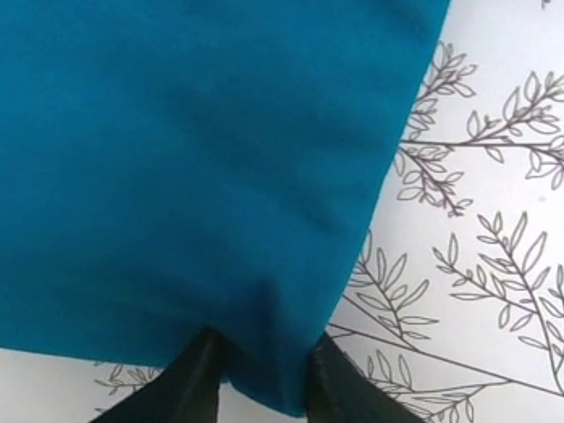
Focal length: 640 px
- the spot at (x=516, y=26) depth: 12.0 cm
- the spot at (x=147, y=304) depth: 14.4 cm
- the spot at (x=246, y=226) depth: 13.4 cm
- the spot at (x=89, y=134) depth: 12.8 cm
